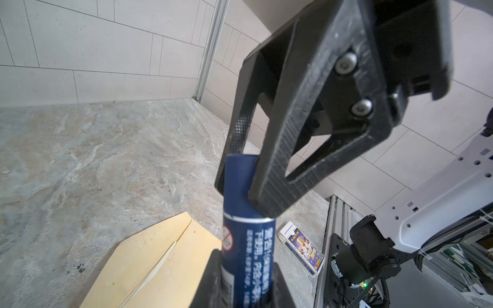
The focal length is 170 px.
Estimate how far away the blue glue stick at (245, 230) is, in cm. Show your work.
Physical span: about 2.2 cm
Edges: (222, 230), (274, 232)
Span in the image = sqrt((274 - 222)^2 + (232 - 230)^2) = 52 px
Depth = focal length * physical span / span in the image = 170 * 2.2 / 52 = 7.2 cm
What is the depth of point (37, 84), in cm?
40.7
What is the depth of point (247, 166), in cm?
7.1
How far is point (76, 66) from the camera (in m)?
0.446
